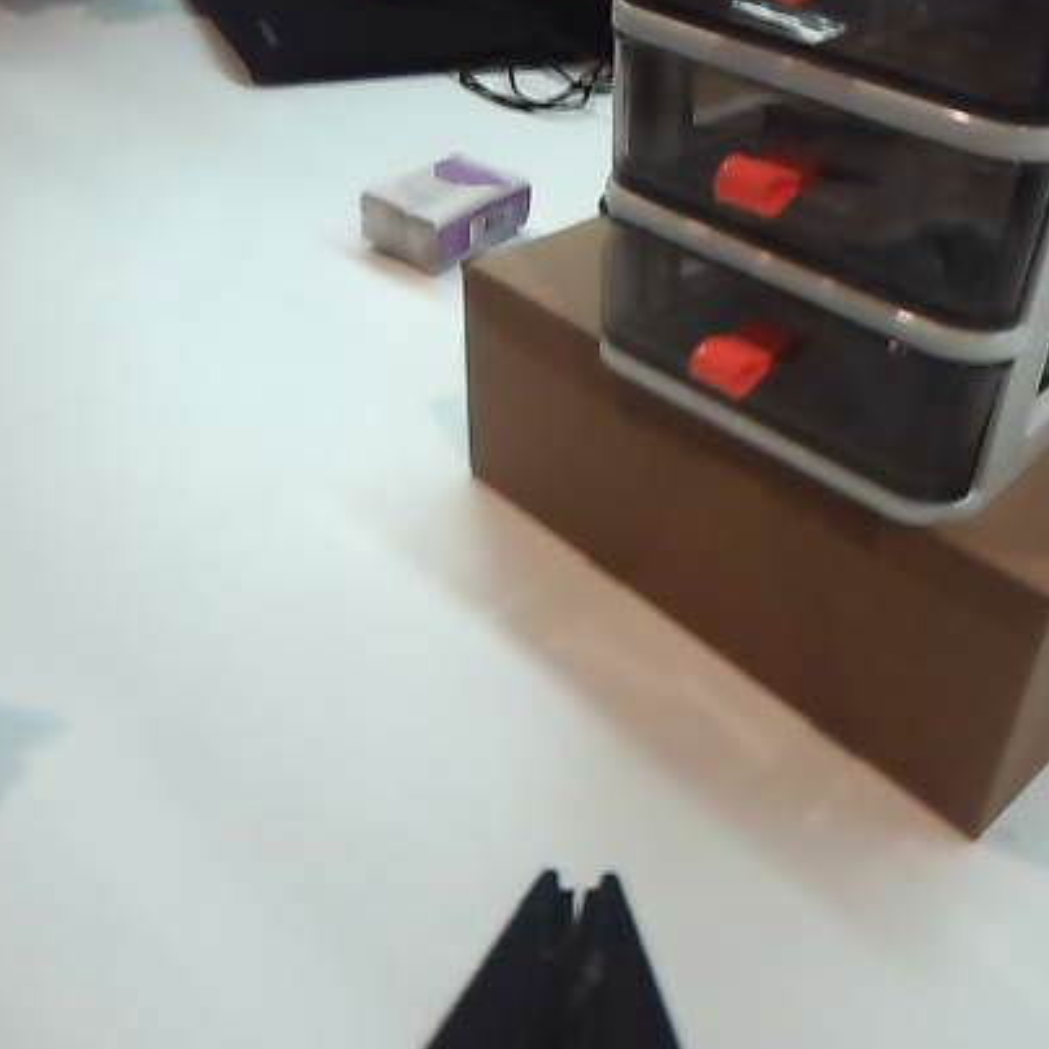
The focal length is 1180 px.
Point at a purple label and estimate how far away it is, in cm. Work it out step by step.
Pixel: (447, 209)
Edge pixels: (369, 244), (525, 182)
Size in the image = sqrt((525 - 369)**2 + (244 - 182)**2) = 168 px
Actual size ~ 8.7 cm
Depth = focal length * actual size / size in the image = 1180 * 8.7 / 168 = 61.1 cm
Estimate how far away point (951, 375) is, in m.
0.29
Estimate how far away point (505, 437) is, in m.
0.43
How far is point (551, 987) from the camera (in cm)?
8.8
